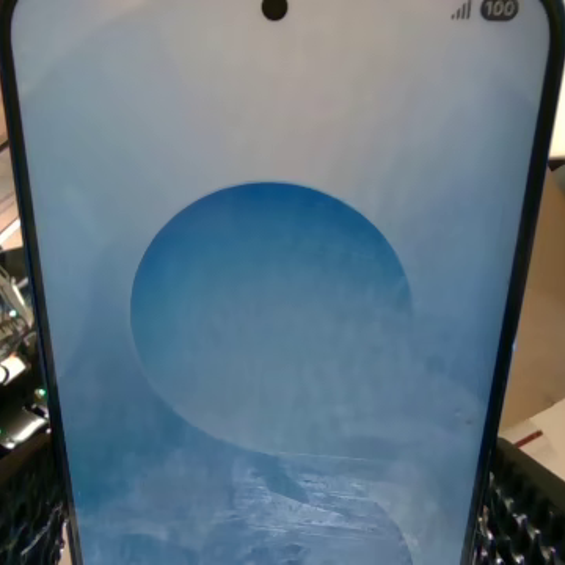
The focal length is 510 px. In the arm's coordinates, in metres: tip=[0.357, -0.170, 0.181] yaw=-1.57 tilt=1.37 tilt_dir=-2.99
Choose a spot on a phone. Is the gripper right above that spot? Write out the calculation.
Phone: at (281, 151)
Going straight down, the gripper lands at: (271, 463)
Offset right in the image ≈ 0.033 m
Offset up in the image ≈ 0.013 m
Image right, in the arm's axes = (cos(yaw), sin(yaw)) = (cos(-1.57), sin(-1.57)) = (0.001, -1.000)
Image up, in the arm's axes = (-sin(yaw), cos(yaw)) = (1.000, 0.001)
Move = offset right × image right + offset up × image up = 0.033 × (0.001, -1.000) + 0.013 × (1.000, 0.001) = (0.013, -0.033) m
Target = tip + move = (0.357, -0.170) + (0.013, -0.033) = (0.370, -0.203) m
Length of the move = √(0.013² + (-0.033)²) = 0.035 m
Lined up (within 0.02 m)? 0.035 ≥ 0.02, so no
